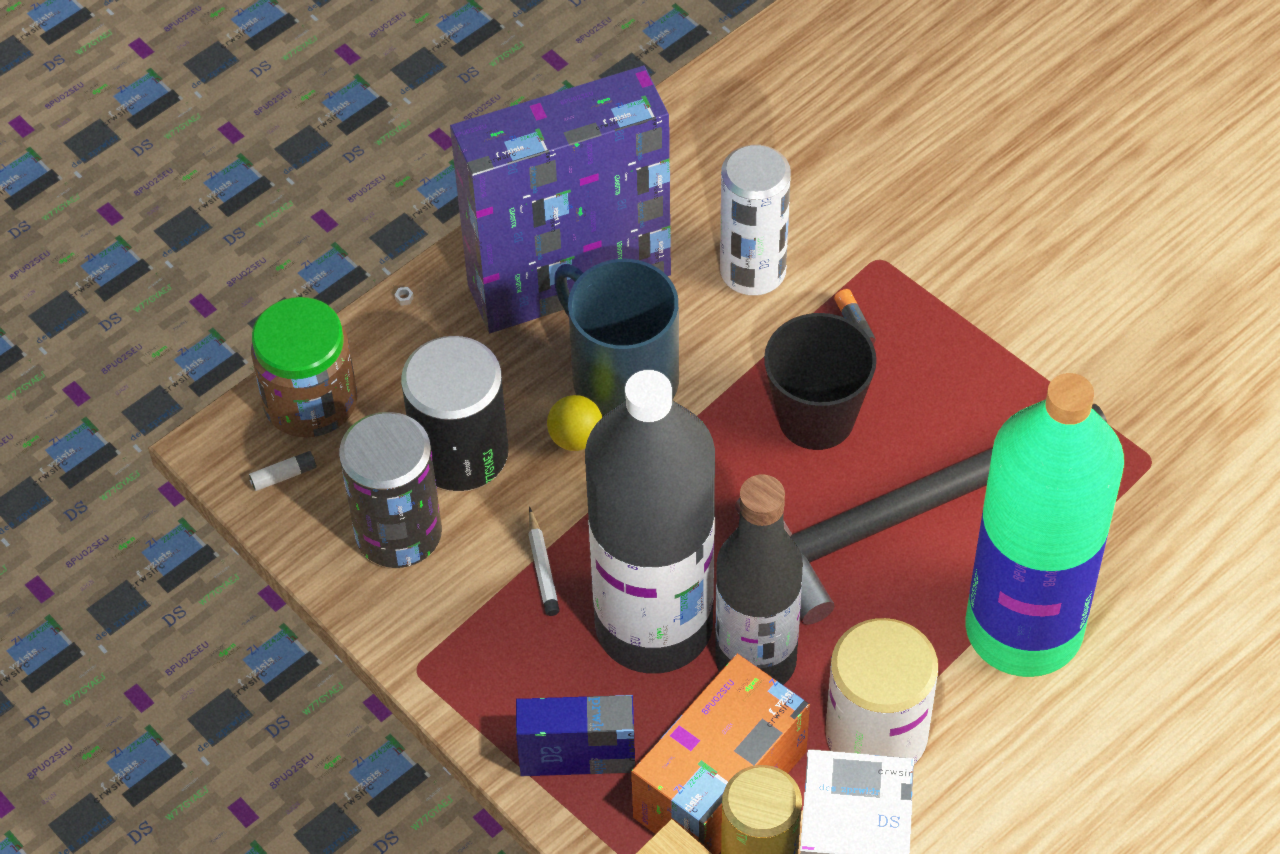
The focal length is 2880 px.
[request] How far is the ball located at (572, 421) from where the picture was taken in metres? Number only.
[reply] 2.19
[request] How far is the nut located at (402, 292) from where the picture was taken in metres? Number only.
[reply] 2.30
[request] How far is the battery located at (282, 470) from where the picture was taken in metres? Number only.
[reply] 2.20
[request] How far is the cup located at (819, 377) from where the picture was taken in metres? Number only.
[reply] 2.24
